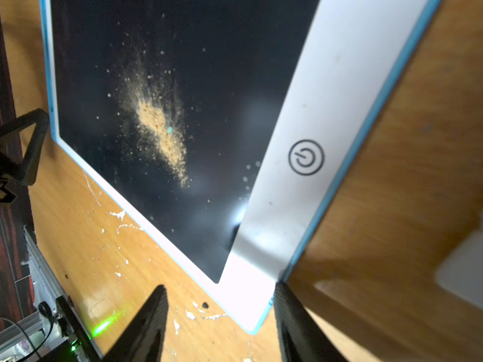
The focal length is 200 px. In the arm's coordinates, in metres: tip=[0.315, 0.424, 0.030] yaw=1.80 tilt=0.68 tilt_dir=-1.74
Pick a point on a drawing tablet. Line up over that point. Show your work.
Drawing tablet: pixel (219, 94)
Where the gripper would land: (237, 270)
Gap right in the image ~ -0.010 m
Gap up in the image ~ 0.085 m
Image right, in the arm's axes = (cos(yaw), sin(yaw)) = (cos(1.80), sin(1.80)) = (-0.227, 0.974)
Image up, in the arm's axes = (-sin(yaw), cos(yaw)) = (-0.974, -0.227)
Move = gap right * image right + gap up * image up = -0.010 * (-0.227, 0.974) + 0.085 * (-0.974, -0.227) = (-0.081, -0.029) m
Goal = tip + move = (0.315, 0.424) + (-0.081, -0.029) = (0.234, 0.395) m
Distance to move = sqrt((-0.081)**2 + (-0.029)**2) = 0.086 m
Lined up before moving (within 0.02 m)? 0.086 >= 0.02, so no
